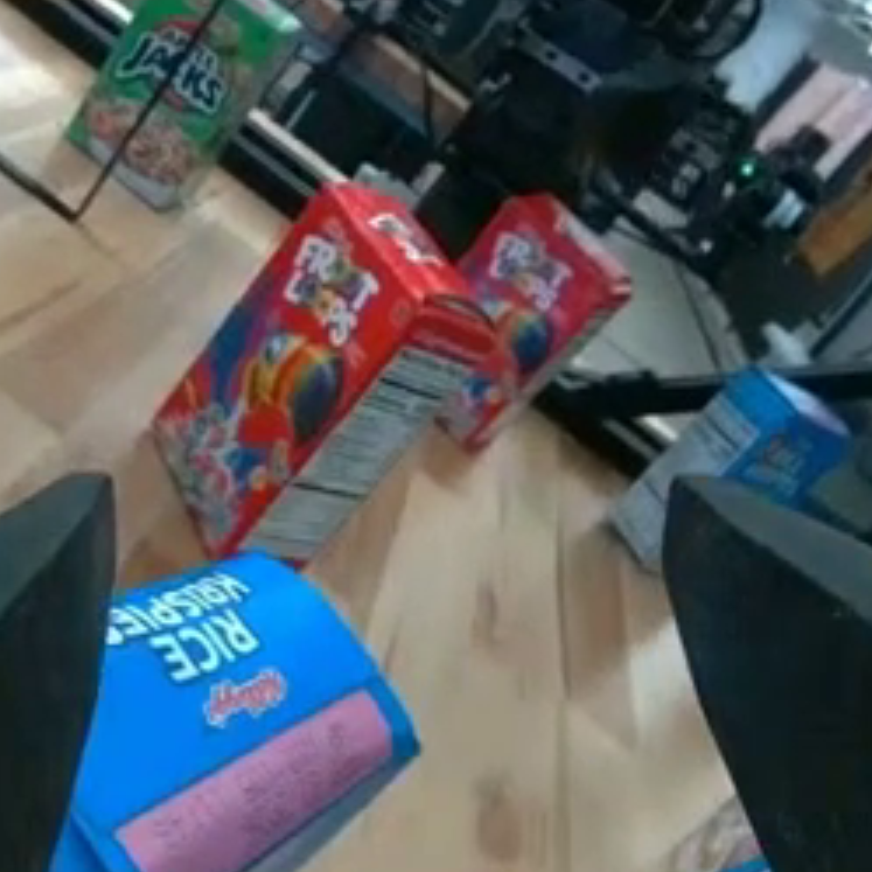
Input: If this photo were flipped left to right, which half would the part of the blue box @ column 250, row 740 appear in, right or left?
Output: right
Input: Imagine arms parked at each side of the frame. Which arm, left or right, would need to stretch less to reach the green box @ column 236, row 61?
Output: left
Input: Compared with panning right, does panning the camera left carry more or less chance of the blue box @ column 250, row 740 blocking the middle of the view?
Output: more
